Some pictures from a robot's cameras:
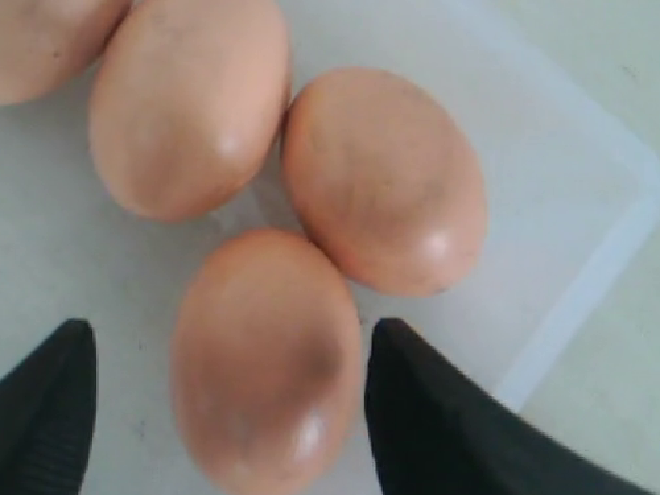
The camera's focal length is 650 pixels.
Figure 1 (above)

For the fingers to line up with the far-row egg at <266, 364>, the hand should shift 0.005 meters to the right.
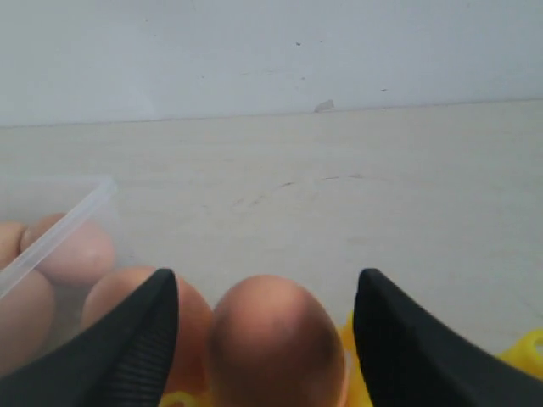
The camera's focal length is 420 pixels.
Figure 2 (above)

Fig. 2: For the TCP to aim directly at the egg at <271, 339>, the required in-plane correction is 0.001 meters to the right and 0.001 meters down.
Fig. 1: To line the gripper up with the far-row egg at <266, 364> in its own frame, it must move 0.003 meters down.
